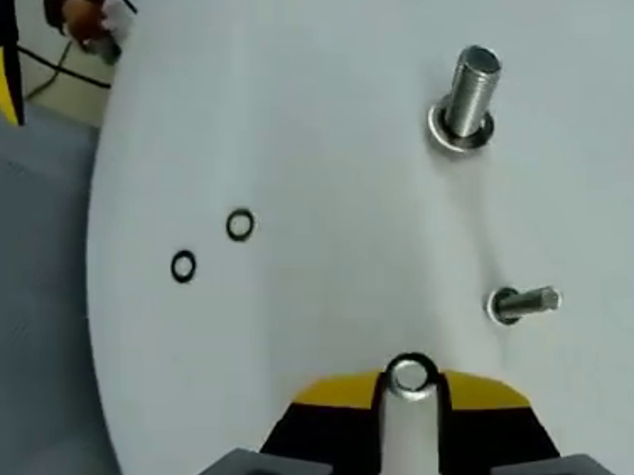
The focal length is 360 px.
1. Which is the closer of the two, the surface at (x=407, y=228) or the surface at (x=188, y=209)?
the surface at (x=407, y=228)
2. Tell me the distance from the viewpoint to the surface at (x=201, y=448).
0.17 metres
3. What is the distance between the camera and the surface at (x=577, y=115)?
0.17 metres
4. Not the pixel distance, the real one: how far is the surface at (x=447, y=243) from the surface at (x=577, y=115)?
0.12 metres
5. What is the depth value of the surface at (x=412, y=283)?
0.17 metres
6. Please tell me the depth of the surface at (x=456, y=9) as seen from the camera.
0.21 metres
7. At what distance from the camera does the surface at (x=447, y=243) appear?
0.17 metres
